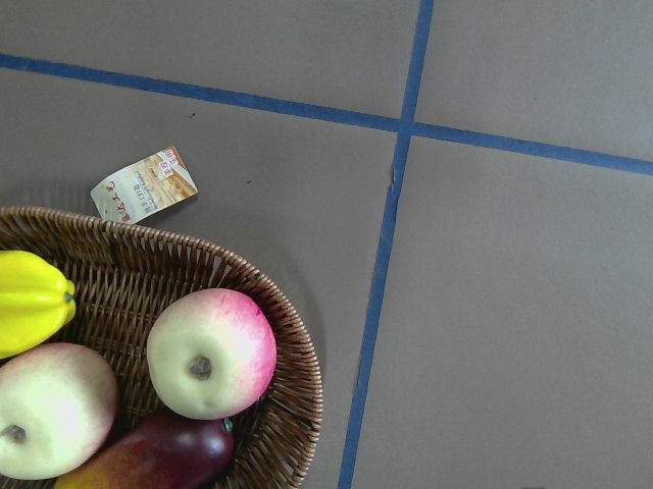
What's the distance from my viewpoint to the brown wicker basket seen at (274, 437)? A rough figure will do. About 34 centimetres.
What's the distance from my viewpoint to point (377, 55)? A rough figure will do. About 35 centimetres.
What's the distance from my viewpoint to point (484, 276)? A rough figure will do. About 36 centimetres.
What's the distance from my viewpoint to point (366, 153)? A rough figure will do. About 35 centimetres.
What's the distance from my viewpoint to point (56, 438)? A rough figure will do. About 27 centimetres.
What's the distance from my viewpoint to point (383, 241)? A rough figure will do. About 36 centimetres.
